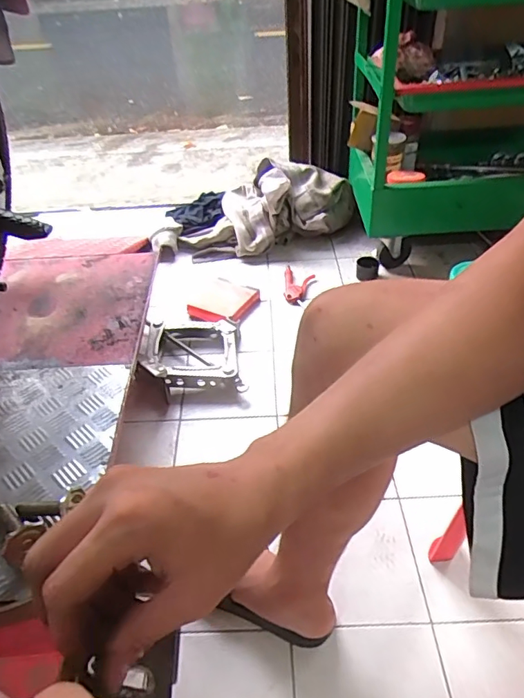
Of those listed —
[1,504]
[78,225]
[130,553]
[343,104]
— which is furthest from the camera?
[78,225]

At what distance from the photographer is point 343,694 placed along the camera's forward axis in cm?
64.3

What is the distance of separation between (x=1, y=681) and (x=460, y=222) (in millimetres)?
1251

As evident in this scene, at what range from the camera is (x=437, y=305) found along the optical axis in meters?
0.325

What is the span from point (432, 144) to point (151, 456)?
1.116 meters

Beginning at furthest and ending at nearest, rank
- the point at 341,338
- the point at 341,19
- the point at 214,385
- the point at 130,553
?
the point at 341,19, the point at 214,385, the point at 341,338, the point at 130,553

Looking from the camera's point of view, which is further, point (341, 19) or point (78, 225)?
point (78, 225)

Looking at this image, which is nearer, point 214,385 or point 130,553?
point 130,553

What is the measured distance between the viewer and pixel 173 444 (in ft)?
3.111

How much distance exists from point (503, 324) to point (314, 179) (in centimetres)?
126.3

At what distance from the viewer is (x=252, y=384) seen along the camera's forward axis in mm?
1025

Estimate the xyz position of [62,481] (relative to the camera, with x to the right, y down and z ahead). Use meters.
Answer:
(-0.274, 0.182, 0.684)

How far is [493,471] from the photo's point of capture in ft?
1.161

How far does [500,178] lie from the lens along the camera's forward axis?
1.215m

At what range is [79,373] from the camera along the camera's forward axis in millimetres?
829

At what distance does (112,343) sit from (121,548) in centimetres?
71.5

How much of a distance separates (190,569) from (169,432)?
74.7 centimetres

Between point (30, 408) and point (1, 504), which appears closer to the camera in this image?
point (1, 504)

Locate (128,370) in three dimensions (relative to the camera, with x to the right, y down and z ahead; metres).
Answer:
(-0.224, 0.036, 0.838)

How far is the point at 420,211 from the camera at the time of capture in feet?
4.008

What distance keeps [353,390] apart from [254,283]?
1009mm

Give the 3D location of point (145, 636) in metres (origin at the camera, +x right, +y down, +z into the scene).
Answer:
(-0.054, 0.134, 0.232)

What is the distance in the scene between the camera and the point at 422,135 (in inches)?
53.94
